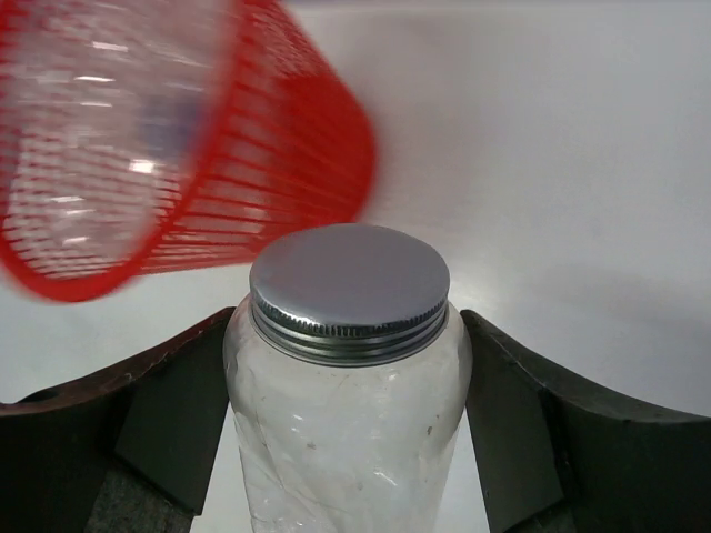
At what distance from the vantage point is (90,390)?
0.079m

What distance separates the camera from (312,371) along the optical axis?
4.22 inches

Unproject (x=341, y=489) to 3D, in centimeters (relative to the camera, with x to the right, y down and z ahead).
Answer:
(-0.6, 6.1, 11.8)

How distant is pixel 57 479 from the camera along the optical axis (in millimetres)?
62

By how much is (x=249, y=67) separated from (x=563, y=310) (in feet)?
0.897

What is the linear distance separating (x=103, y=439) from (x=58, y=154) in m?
0.334

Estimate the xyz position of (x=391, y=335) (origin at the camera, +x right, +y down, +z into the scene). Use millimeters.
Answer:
(6, 17, 104)

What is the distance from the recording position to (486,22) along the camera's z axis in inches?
14.98

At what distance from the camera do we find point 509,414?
0.307 ft

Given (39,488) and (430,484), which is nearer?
(39,488)

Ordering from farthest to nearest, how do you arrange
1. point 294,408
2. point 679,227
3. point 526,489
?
point 679,227 → point 294,408 → point 526,489

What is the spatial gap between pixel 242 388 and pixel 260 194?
14.9 cm

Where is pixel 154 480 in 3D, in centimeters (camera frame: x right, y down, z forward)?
(-4.3, 4.4, 8.8)

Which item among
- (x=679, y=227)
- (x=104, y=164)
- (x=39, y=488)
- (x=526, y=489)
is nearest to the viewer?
(x=39, y=488)

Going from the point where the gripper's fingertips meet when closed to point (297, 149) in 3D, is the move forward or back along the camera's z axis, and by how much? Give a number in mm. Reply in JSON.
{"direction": "forward", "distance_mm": 109}

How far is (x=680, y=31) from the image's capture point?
1.039 ft

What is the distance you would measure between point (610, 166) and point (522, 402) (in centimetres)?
30.5

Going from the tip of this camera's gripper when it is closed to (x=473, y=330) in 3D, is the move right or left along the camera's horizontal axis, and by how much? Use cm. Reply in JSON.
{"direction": "right", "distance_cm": 3.7}

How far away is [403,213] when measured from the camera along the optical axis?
39.7 centimetres

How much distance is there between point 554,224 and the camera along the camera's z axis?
1.117 ft

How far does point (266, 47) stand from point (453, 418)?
0.195 metres

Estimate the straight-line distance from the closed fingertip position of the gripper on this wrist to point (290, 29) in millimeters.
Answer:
183

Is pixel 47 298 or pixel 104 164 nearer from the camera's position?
pixel 47 298

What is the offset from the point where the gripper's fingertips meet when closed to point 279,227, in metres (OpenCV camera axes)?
(-0.048, -0.042, 0.123)

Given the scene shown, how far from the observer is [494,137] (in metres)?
0.369

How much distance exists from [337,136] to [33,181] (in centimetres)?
21.9

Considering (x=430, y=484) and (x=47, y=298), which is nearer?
(x=430, y=484)
